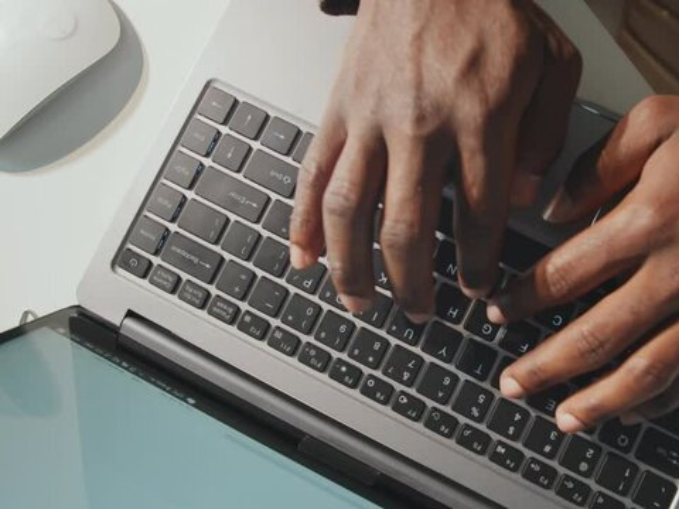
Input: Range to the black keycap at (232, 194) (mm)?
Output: I'd say 705 mm.
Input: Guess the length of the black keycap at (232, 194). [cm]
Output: My estimate is 3.7 cm.
